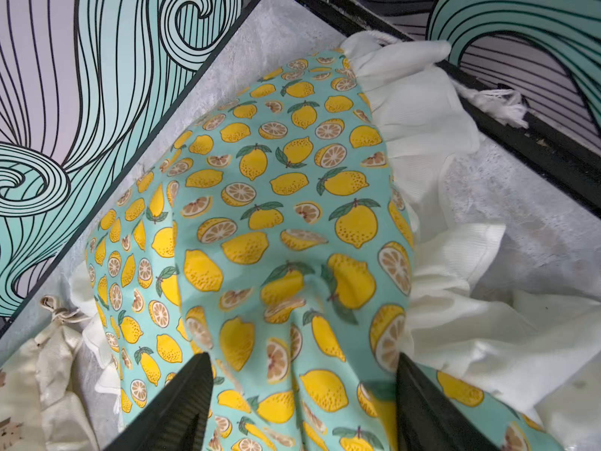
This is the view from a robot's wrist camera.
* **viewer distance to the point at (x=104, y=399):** 30.8 cm.
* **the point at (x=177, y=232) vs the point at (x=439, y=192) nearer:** The point at (x=177, y=232).
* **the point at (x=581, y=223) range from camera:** 20.2 cm.
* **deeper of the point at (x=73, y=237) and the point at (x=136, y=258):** The point at (x=73, y=237).
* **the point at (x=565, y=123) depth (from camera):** 22.7 cm.
